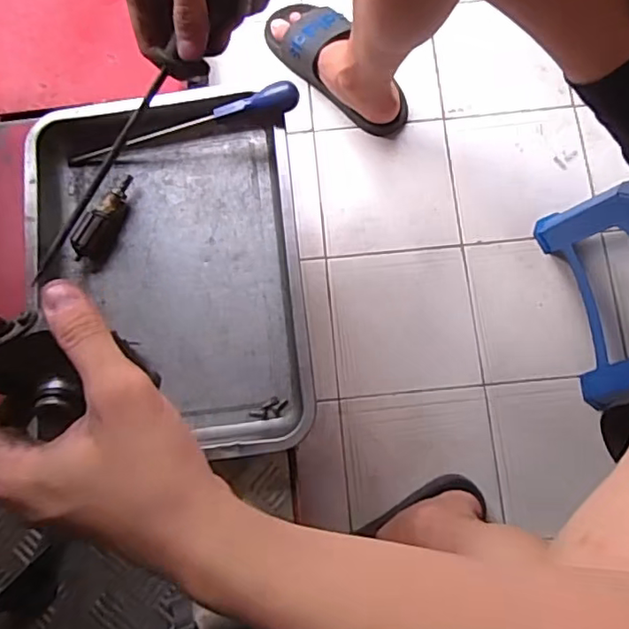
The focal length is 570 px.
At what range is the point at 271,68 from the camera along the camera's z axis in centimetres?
86.8

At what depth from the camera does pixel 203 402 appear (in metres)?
0.618

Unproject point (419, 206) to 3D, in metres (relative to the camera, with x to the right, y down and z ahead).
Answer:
(0.156, -0.160, 0.830)

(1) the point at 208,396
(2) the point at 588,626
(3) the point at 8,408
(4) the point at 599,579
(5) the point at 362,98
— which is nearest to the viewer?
(2) the point at 588,626

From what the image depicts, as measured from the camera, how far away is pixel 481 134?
84.2 centimetres

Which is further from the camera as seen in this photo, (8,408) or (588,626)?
(8,408)

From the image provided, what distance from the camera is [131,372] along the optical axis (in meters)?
0.227

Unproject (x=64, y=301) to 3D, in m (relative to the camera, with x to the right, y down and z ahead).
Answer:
(-0.103, -0.006, 0.241)

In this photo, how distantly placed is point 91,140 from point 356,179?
371mm

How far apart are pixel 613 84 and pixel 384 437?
0.506 meters

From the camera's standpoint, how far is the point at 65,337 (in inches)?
9.27

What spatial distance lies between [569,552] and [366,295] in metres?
0.534

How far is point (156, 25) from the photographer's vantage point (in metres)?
0.351

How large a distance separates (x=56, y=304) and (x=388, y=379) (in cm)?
60.2

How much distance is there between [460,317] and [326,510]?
31.3 cm

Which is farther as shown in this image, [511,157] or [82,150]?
[511,157]

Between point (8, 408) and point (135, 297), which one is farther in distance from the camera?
point (135, 297)

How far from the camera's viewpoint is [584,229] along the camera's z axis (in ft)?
2.255

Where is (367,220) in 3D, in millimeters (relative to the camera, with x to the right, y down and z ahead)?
(79, -139, 831)

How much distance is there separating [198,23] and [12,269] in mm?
478

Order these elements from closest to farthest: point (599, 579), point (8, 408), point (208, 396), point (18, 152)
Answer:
point (599, 579) → point (8, 408) → point (208, 396) → point (18, 152)

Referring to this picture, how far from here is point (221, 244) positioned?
64.2cm

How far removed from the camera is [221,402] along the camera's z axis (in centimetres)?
61.6
